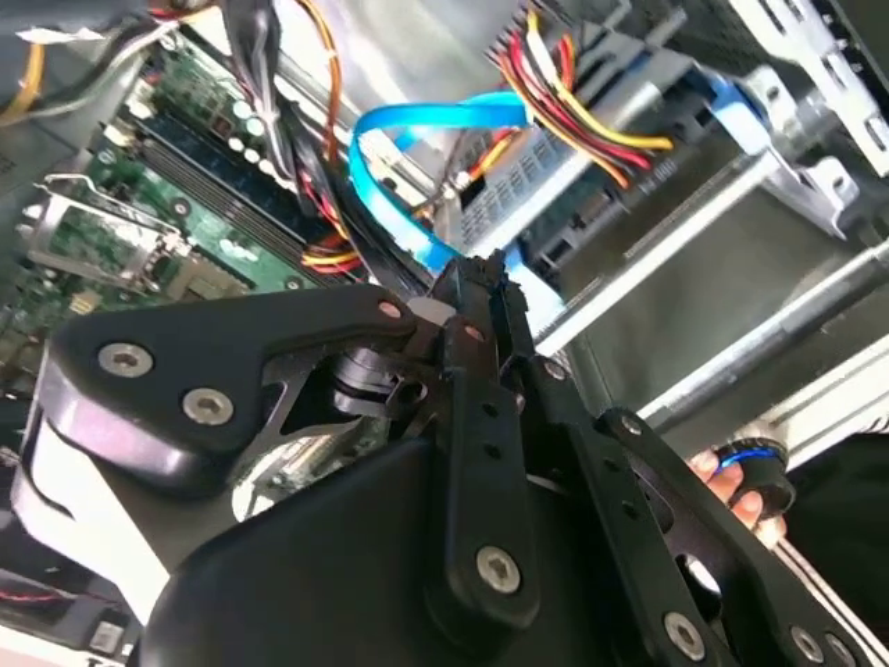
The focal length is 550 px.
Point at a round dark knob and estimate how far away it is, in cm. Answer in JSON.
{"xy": [760, 457], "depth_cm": 40.7}
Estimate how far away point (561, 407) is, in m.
0.11
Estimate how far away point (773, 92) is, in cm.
14.3
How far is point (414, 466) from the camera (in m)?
0.08
